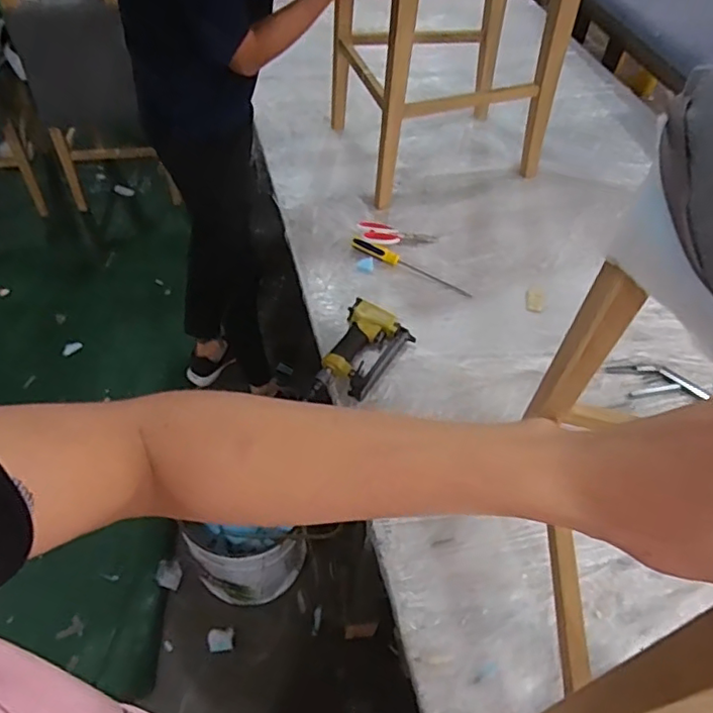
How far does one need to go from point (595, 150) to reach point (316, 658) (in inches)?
58.15

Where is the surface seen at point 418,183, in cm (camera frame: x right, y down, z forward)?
(15.7, -43.8, 148.4)

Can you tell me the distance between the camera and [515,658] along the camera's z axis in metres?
0.789

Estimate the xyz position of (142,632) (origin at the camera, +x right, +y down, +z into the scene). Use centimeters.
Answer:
(-46.1, 59.6, 126.6)

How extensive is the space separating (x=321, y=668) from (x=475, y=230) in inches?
41.34

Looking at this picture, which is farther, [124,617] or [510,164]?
[510,164]

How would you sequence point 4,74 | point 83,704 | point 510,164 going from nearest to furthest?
point 83,704 → point 510,164 → point 4,74

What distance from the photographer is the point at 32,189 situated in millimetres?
2102

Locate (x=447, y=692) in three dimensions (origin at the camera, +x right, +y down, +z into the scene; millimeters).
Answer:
(119, 437, 763)

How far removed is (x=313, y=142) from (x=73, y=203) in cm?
117.6

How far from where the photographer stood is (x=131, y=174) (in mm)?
2320

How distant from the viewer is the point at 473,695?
0.758 meters

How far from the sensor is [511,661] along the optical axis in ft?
2.581

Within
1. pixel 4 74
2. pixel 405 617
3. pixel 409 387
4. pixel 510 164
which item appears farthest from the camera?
pixel 4 74

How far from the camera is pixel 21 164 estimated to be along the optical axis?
211.8cm

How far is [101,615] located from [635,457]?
4.667 feet

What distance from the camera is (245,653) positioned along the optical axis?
1.311 metres

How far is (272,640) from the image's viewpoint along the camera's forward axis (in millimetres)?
1333

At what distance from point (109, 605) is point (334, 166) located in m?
1.179

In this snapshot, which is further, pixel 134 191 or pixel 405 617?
pixel 134 191

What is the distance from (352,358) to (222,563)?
0.506 meters

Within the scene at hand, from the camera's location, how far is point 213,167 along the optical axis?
1.293 m

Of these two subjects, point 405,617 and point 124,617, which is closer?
point 405,617
